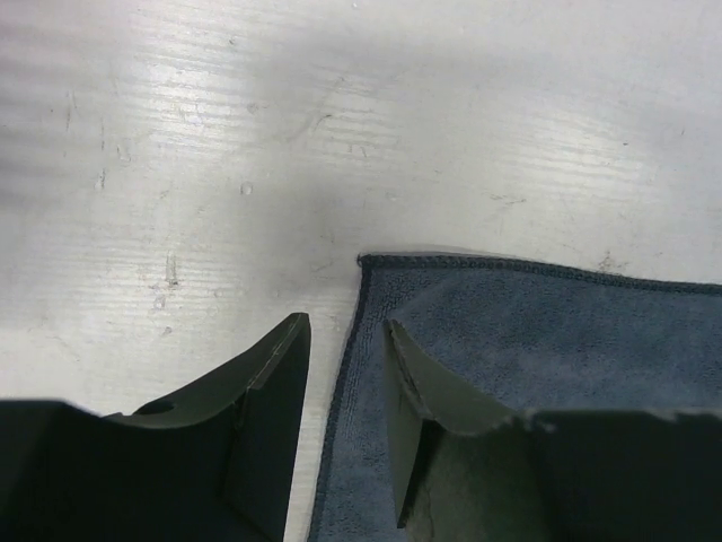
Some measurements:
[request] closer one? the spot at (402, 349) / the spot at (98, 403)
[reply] spot at (402, 349)
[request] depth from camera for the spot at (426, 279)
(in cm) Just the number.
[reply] 19.3
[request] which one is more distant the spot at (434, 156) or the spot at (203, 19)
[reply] spot at (434, 156)
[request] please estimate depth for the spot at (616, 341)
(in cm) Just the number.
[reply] 21.8
